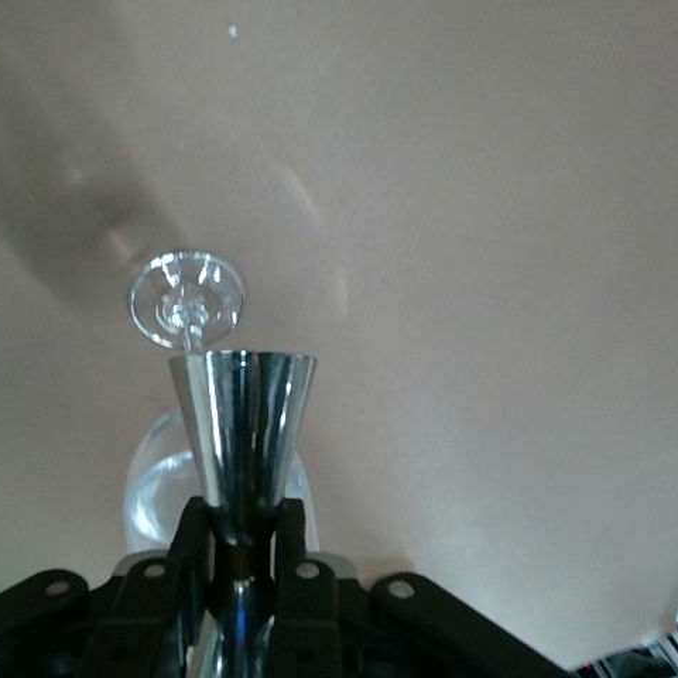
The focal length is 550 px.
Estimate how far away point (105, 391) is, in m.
0.367
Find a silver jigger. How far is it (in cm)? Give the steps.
Pixel: (240, 396)
Edge pixels: (242, 351), (242, 545)
Span in the image = 545 - 351 = 194 px
Physical span ~ 5.0 cm
Distance = focal length * physical span / span in the image = 550 * 5.0 / 194 = 14.2 cm
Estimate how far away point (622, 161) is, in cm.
33.3
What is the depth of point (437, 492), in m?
0.542
